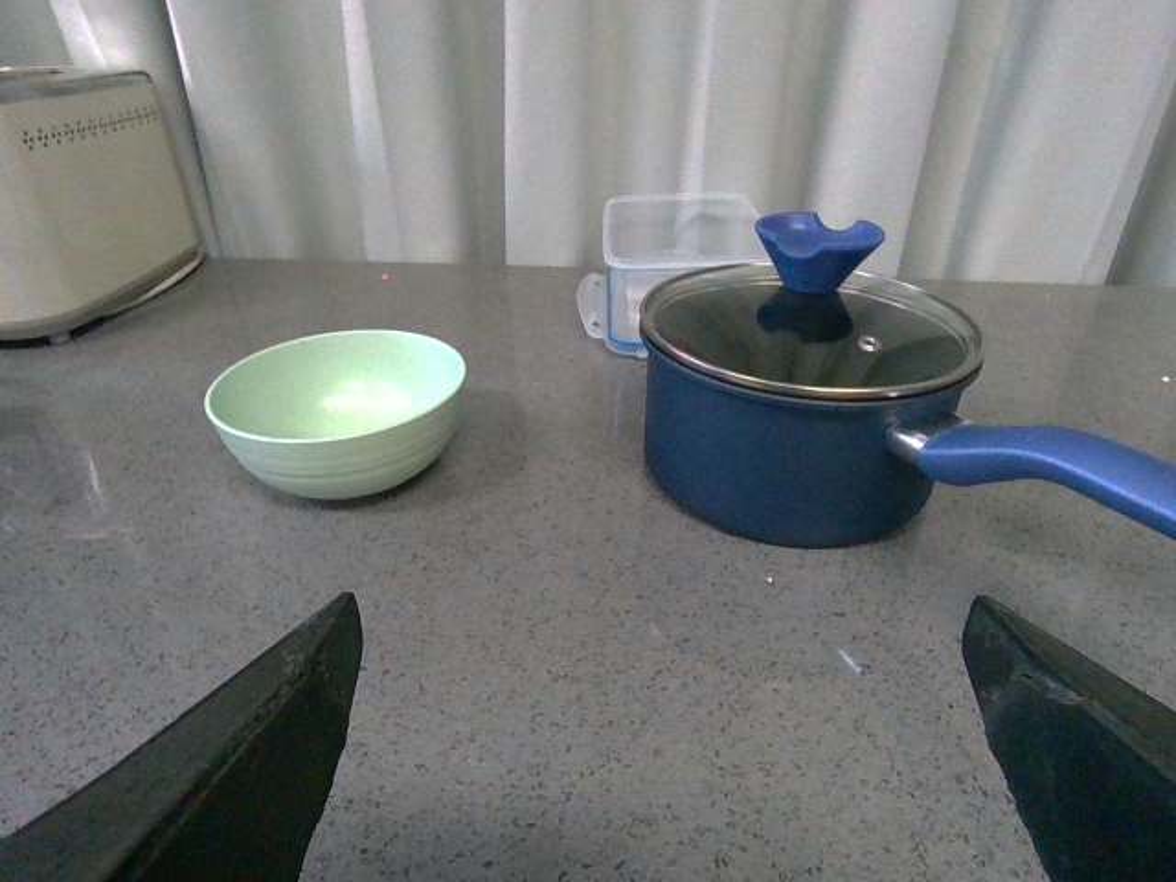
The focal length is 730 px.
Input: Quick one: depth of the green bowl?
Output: 17.0 inches.
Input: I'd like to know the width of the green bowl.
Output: 4.4 inches.
